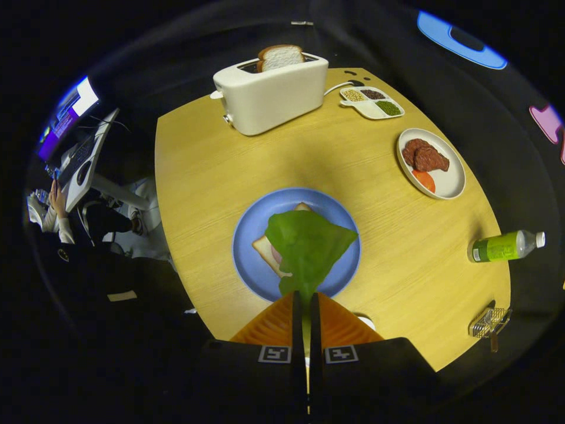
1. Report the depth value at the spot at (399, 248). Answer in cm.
Approximately 29.9 cm.
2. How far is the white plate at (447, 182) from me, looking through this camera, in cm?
Approximately 32.3 cm.
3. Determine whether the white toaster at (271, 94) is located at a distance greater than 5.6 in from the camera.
Yes.
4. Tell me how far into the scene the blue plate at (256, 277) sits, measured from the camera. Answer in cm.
Approximately 28.8 cm.
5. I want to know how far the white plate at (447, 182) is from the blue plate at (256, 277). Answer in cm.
Approximately 46.9 cm.
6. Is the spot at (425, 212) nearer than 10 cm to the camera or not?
No.
